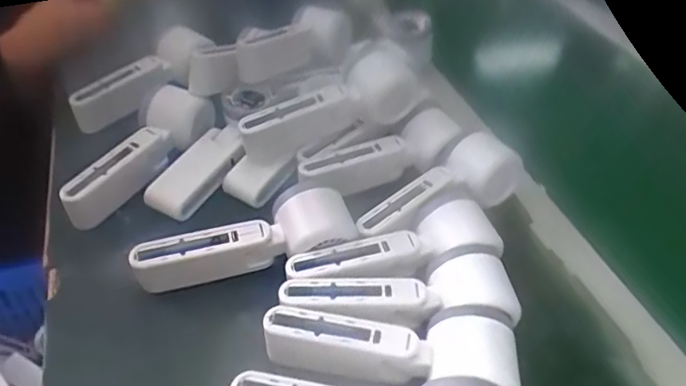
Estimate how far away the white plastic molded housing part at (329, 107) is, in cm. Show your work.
Edge pixels: (248, 155), (411, 62)
Actual size ≈ 16.6 cm
Size in the image = √((411 − 248)² + (155 − 62)²) = 188 px
Focal length ≈ 540 px
Depth = focal length × actual size / size in the image = 540 × 16.6 / 188 = 47.7 cm
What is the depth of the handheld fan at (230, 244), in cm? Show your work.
Edge pixels: (134, 275), (346, 205)
Actual size ≈ 17.0 cm
Size in the image = √((346 − 134)² + (275 − 205)²) = 223 px
Depth = focal length × actual size / size in the image = 540 × 17.0 / 223 = 41.2 cm
